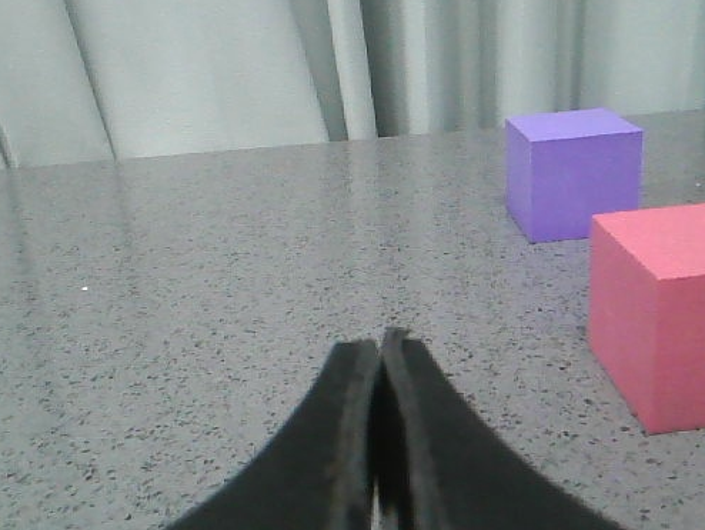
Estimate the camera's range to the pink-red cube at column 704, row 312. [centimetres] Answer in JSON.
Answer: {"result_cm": 22.1}
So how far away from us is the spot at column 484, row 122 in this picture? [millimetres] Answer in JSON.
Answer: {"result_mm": 653}
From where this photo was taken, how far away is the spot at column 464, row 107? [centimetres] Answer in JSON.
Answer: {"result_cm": 64.9}
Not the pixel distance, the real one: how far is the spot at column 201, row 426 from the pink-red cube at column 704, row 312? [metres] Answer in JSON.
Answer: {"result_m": 0.181}
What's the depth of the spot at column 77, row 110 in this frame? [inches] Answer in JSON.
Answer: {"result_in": 24.5}
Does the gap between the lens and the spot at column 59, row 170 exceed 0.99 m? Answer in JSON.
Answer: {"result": false}
